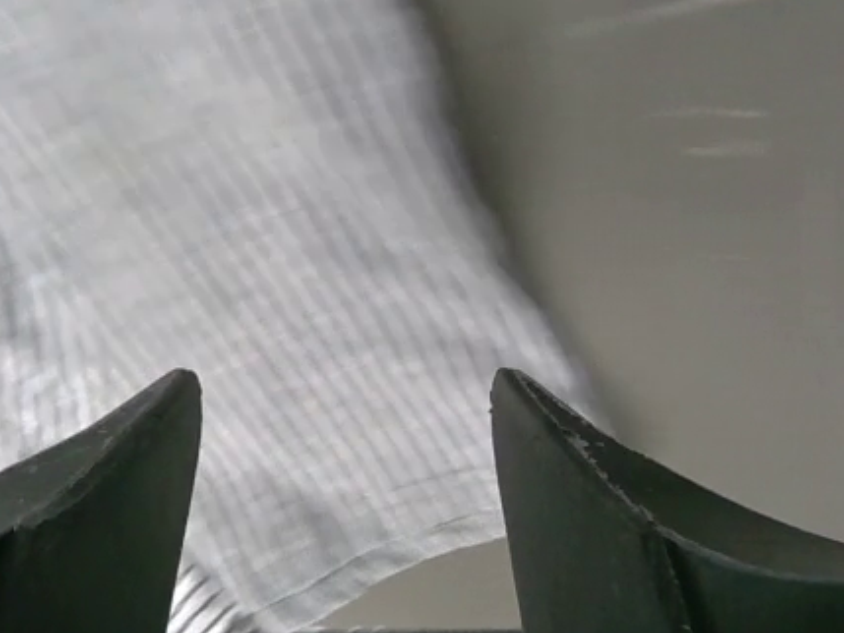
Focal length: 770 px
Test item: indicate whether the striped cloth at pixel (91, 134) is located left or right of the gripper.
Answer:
Left
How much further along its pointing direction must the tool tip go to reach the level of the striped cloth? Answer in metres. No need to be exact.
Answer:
~0.08 m
